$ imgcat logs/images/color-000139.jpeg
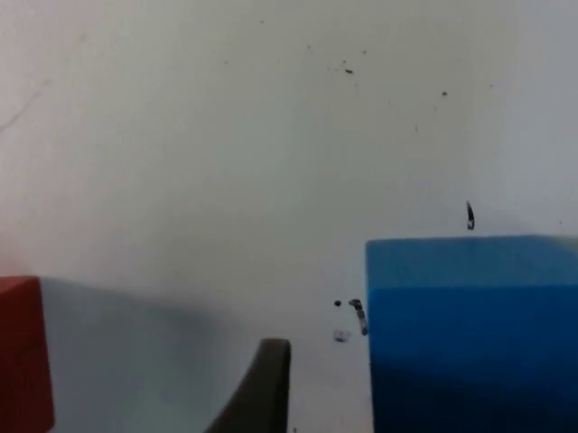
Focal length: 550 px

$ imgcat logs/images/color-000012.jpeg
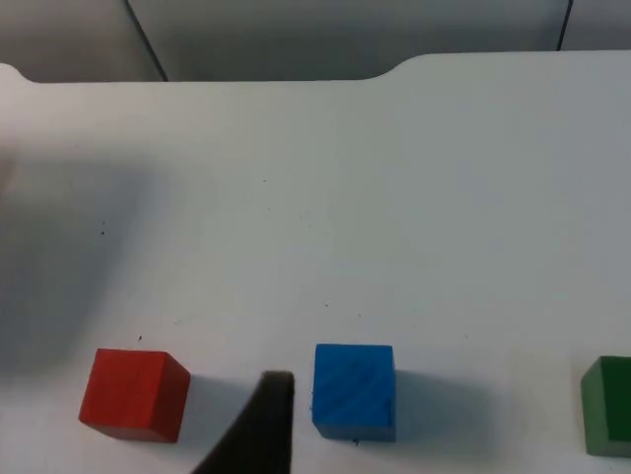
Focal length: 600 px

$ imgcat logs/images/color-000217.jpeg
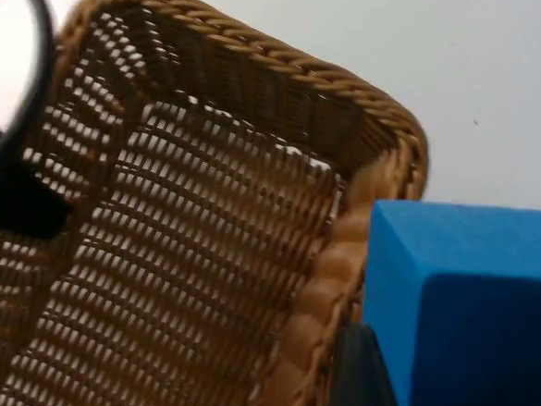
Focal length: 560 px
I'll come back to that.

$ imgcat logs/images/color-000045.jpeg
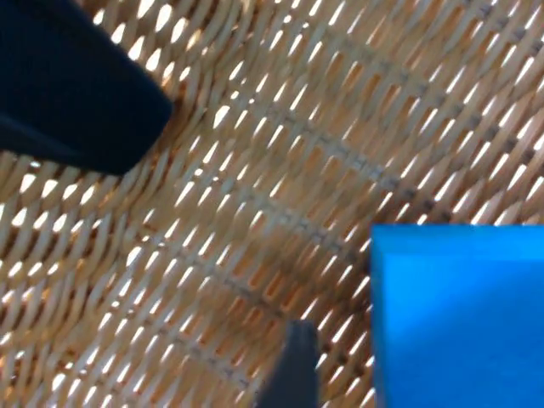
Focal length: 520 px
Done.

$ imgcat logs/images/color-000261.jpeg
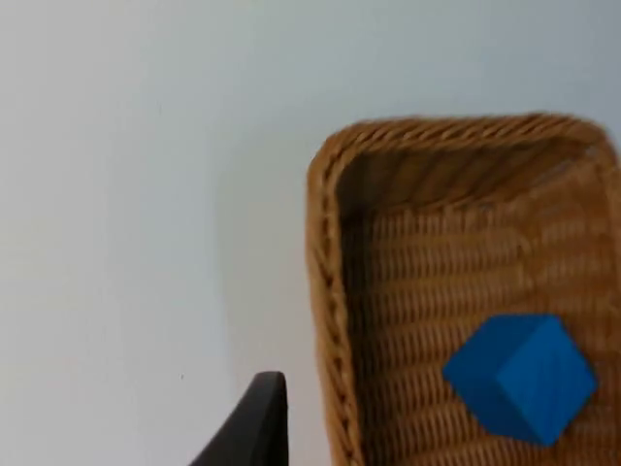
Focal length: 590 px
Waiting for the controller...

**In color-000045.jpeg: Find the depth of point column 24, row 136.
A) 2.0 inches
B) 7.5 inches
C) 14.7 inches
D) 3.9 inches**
D

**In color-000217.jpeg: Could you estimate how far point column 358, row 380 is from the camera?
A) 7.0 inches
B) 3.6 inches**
B

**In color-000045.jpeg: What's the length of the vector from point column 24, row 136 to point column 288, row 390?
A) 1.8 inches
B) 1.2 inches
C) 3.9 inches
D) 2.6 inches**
D

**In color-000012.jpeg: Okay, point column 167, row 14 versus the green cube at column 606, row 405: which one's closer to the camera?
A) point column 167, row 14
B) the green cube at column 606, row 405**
B

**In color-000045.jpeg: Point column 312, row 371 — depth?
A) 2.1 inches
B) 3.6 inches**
B

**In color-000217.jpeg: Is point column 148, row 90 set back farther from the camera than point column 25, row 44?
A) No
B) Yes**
A

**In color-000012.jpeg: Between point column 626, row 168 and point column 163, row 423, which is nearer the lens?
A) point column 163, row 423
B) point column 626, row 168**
A

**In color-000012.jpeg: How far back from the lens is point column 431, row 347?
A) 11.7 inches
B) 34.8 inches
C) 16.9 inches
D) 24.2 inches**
C

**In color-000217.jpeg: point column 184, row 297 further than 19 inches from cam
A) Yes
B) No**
B

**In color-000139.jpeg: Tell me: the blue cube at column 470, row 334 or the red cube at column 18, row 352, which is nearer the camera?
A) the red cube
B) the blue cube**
B

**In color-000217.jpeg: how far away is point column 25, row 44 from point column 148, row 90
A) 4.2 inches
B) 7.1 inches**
B

